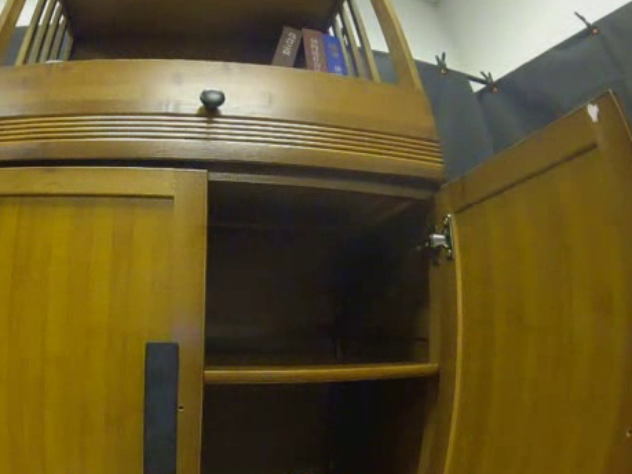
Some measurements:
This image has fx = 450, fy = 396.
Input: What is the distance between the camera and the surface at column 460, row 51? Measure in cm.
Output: 182.4 cm
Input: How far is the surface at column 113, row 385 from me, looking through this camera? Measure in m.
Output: 0.355 m
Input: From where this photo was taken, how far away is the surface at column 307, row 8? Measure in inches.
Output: 32.4 in
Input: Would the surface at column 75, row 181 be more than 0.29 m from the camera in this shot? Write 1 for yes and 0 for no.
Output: 1
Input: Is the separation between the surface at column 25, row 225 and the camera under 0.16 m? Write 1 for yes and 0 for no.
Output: 0
